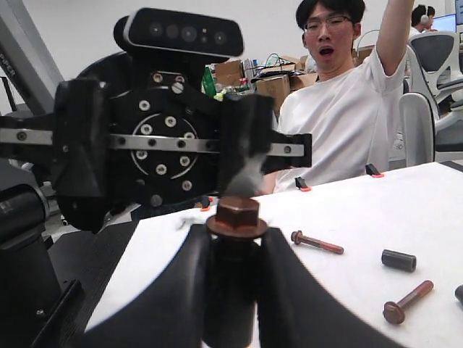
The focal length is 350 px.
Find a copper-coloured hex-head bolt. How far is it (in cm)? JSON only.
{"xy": [235, 219], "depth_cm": 10.8}
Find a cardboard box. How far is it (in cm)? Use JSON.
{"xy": [275, 87], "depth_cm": 205.5}
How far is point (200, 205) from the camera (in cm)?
70.2
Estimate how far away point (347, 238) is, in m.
0.475
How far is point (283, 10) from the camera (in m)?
3.451
